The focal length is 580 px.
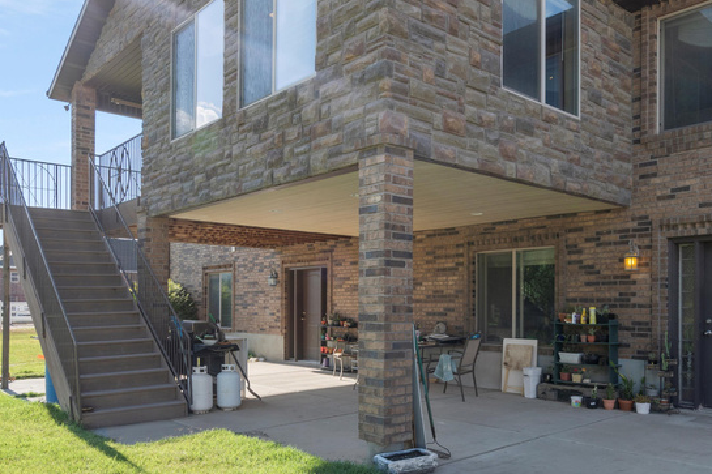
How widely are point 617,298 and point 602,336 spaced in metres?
0.60

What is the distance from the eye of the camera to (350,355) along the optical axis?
11.9m

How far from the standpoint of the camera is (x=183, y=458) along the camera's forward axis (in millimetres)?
5243

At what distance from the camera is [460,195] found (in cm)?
791

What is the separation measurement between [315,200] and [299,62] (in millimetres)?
2173

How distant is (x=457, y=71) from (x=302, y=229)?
20.6 feet

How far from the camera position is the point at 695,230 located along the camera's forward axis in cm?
759

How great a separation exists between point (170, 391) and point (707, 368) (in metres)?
7.25

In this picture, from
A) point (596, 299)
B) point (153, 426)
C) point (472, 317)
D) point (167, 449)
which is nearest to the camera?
point (167, 449)

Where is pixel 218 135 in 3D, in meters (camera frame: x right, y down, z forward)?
(-1.87, -1.36, 8.29)

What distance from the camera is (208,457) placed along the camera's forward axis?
17.3 ft

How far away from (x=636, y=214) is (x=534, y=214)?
5.22ft

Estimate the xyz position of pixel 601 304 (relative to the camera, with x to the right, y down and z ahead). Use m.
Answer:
(3.69, 1.04, 8.45)

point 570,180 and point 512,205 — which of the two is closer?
point 570,180

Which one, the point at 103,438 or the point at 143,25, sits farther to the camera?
the point at 143,25

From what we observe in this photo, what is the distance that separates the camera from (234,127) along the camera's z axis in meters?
7.91

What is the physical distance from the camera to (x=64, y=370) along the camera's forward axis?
23.8 ft

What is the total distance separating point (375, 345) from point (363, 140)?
1934 mm

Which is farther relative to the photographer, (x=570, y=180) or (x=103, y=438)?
(x=570, y=180)

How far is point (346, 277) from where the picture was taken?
523 inches

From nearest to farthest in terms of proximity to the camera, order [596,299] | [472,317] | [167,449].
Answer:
1. [167,449]
2. [596,299]
3. [472,317]

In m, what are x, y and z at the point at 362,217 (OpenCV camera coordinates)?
(0.07, -0.16, 5.62)

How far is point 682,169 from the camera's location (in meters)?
7.83
